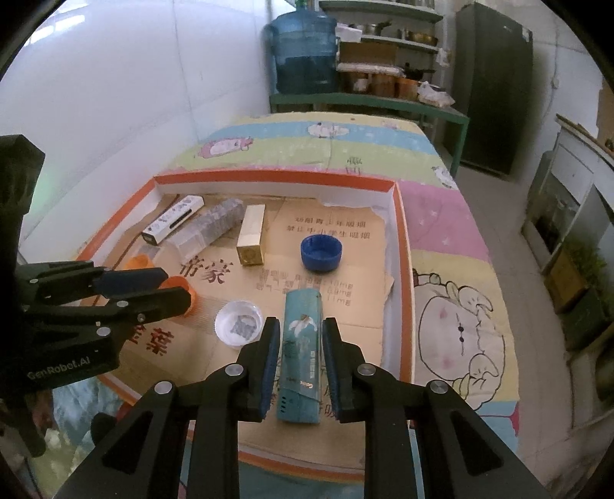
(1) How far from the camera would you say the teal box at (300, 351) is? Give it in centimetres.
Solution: 12.3 centimetres.
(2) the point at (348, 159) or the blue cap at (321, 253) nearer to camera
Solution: The blue cap at (321, 253).
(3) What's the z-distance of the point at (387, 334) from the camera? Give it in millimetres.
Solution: 138 millimetres.
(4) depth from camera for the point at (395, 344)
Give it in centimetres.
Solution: 12.4 centimetres.
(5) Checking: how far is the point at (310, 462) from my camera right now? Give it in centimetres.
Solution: 9.0 centimetres.
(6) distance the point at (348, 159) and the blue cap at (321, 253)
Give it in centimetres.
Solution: 20.6 centimetres.
